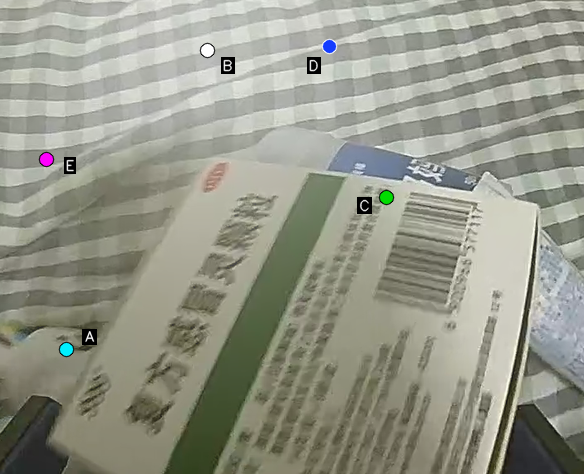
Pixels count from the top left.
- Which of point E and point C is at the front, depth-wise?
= point C
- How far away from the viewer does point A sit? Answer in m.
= 0.148
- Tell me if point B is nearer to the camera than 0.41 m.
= Yes.
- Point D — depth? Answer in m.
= 0.247
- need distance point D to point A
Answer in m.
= 0.187
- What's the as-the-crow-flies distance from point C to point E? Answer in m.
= 0.185
